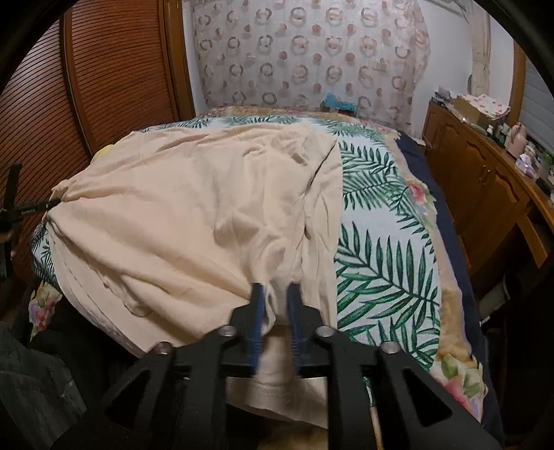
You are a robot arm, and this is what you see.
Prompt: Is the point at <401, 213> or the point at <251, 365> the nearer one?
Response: The point at <251, 365>.

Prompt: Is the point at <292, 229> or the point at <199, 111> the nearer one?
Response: The point at <292, 229>.

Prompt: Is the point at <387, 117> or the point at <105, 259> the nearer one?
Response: The point at <105, 259>.

